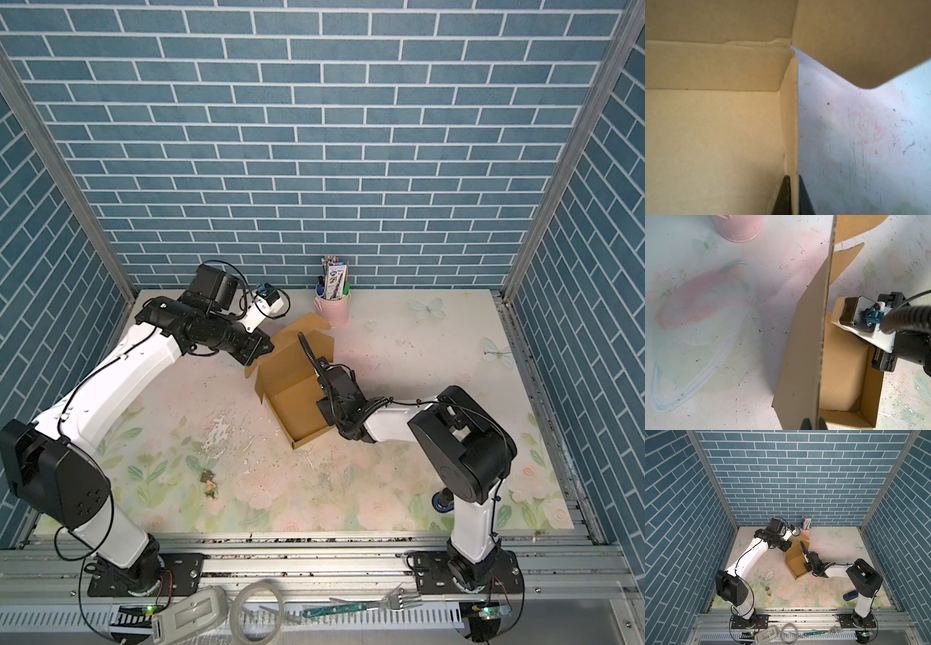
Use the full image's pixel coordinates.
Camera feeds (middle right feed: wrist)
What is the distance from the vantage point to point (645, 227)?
1.265 feet

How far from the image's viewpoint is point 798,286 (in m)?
0.359

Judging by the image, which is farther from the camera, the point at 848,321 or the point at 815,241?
the point at 815,241

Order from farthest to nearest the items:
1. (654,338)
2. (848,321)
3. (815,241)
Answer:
(815,241) > (654,338) > (848,321)

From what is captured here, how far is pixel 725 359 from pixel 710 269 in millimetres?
165

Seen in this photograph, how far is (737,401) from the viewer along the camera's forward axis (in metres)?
0.322

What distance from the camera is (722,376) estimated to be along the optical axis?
0.330 m

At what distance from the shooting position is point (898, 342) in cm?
21.7

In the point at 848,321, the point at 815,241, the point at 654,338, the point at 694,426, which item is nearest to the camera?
the point at 848,321

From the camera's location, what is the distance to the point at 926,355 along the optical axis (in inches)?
7.59

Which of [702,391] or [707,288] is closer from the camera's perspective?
[702,391]

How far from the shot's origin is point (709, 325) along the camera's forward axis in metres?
0.348

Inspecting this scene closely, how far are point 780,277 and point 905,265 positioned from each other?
0.277 m

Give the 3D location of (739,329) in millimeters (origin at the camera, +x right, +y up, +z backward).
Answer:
(-86, -12, -345)

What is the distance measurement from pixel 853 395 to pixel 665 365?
329 millimetres

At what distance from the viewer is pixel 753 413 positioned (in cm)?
31.7

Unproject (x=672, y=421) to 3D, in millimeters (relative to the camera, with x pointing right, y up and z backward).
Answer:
(-182, -148, -320)

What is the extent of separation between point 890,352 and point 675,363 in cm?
34.4

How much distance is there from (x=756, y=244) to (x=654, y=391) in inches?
11.76

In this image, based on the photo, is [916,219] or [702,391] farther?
[916,219]

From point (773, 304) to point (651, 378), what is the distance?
0.230m

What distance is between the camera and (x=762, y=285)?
0.360 meters

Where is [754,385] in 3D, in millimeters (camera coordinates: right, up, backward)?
(-55, -102, -326)
